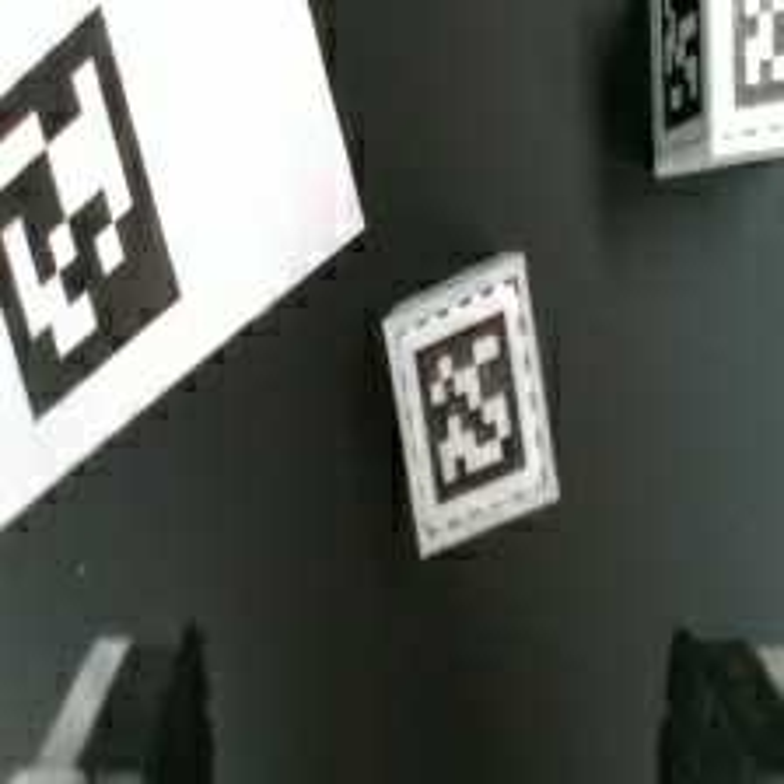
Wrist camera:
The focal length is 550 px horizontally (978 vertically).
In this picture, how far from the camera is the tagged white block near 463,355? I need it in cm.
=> 11.8 cm
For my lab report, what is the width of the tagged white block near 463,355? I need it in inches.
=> 1.2 in
